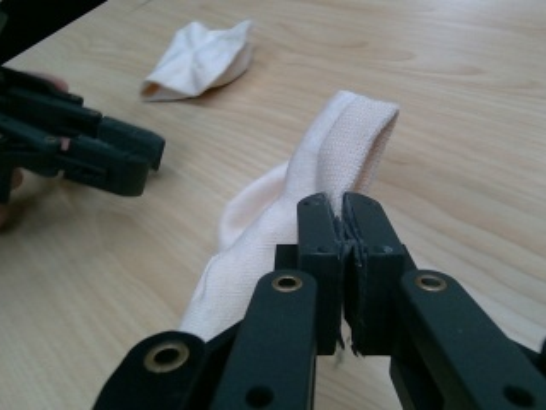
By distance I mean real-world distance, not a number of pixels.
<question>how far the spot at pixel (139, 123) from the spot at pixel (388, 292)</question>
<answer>27.4 centimetres</answer>
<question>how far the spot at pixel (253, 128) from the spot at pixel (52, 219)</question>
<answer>14.8 centimetres</answer>
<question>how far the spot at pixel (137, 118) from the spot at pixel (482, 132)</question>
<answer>25.2 centimetres</answer>
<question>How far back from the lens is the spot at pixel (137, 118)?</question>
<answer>30.7 centimetres</answer>
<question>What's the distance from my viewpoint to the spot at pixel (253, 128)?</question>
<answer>26.0 centimetres</answer>
